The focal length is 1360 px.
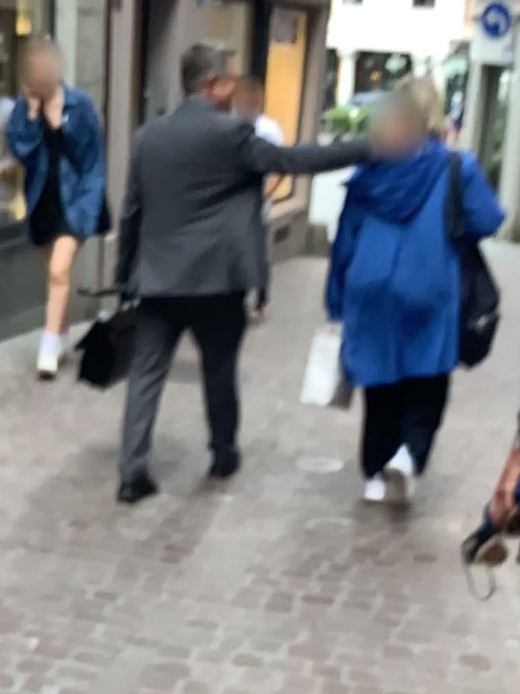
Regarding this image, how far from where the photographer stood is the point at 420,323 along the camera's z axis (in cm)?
498

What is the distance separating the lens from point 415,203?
195 inches

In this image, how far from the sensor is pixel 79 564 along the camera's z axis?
435 cm

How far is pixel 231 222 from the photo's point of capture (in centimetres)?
505

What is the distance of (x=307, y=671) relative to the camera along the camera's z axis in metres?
3.59

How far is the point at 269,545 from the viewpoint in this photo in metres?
4.72

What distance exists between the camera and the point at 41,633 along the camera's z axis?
12.2 feet

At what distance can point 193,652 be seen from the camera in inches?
145
